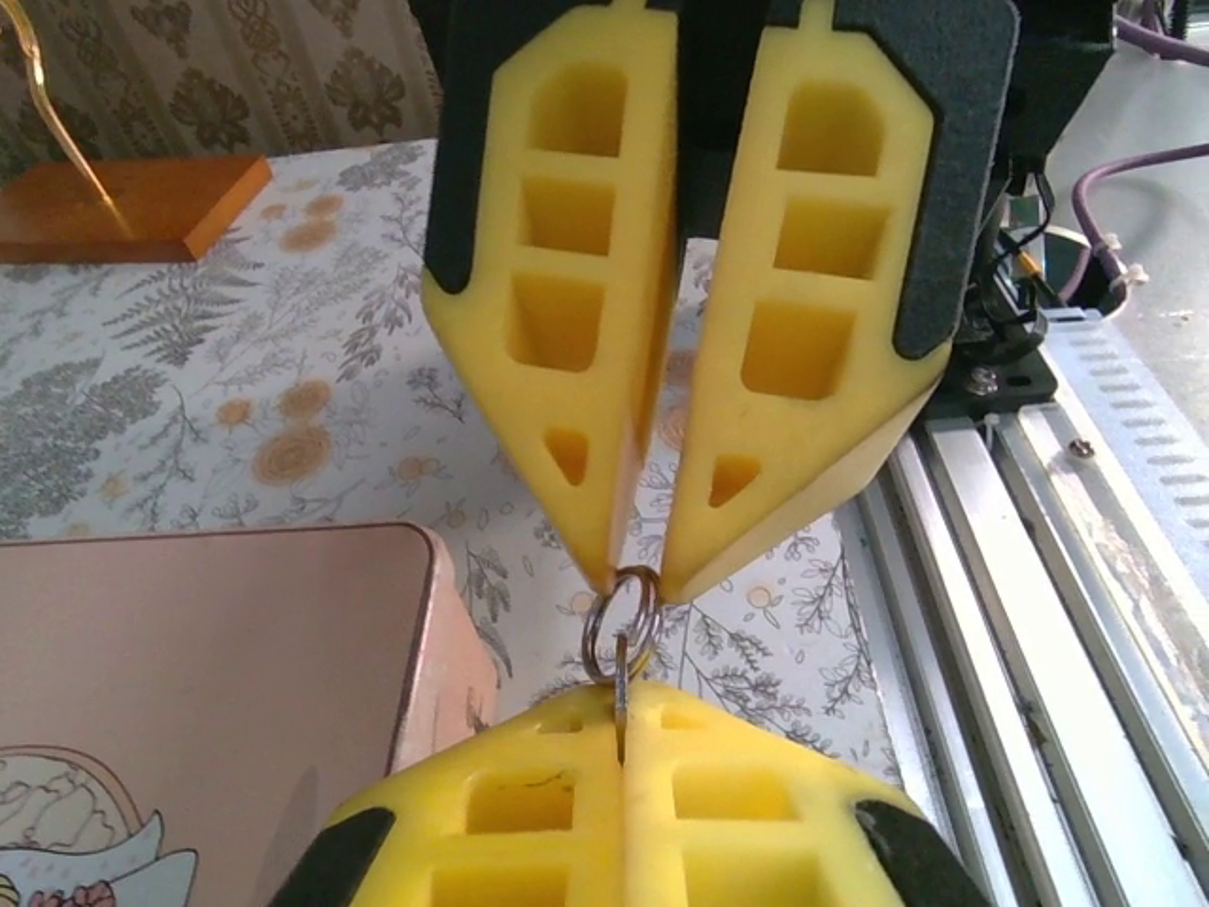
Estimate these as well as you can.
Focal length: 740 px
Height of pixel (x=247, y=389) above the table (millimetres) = 0
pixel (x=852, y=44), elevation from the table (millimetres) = 224
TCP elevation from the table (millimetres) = 164
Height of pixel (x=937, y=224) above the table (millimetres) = 211
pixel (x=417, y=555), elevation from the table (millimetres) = 88
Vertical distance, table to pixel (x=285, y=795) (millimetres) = 87
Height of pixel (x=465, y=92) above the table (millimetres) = 223
